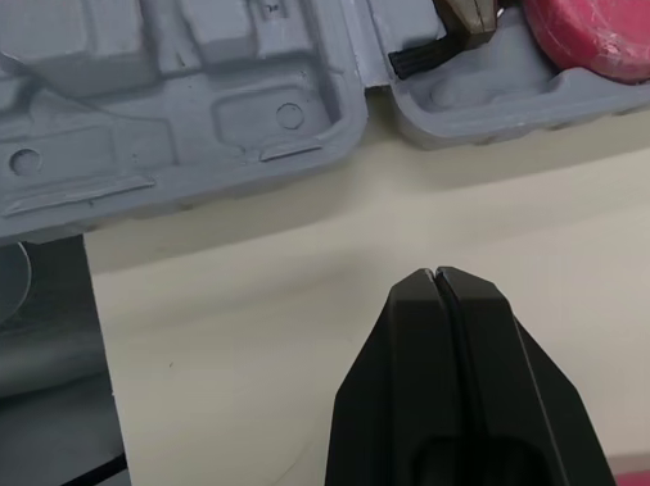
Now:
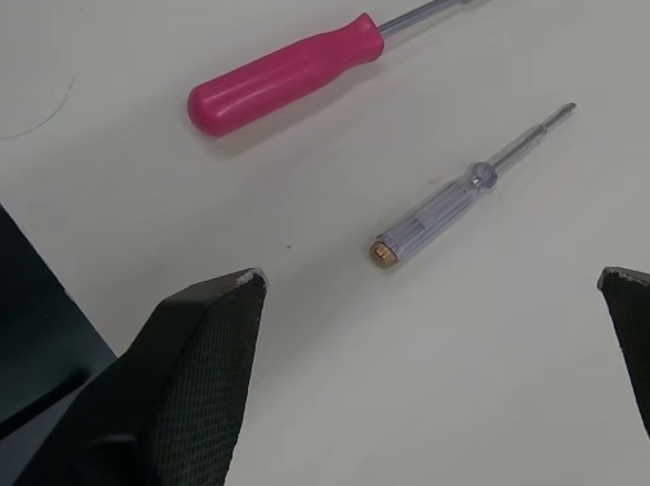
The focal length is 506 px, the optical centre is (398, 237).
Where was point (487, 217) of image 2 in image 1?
out of view
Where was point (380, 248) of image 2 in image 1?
out of view
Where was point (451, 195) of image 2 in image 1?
out of view
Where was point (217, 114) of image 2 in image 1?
out of view
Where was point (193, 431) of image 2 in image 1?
on the gripper
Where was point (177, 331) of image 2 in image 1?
on the gripper
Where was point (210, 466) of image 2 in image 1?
on the gripper
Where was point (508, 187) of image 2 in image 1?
out of view
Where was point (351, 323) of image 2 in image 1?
out of view
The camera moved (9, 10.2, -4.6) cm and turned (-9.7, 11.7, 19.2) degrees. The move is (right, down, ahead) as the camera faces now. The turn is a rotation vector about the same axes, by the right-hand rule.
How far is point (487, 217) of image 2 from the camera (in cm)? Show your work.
Same point in image 1: out of view, so can't triangulate
Depth ≈ 24.9 cm
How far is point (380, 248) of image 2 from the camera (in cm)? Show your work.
Same point in image 1: out of view, so can't triangulate
Depth ≈ 22.4 cm
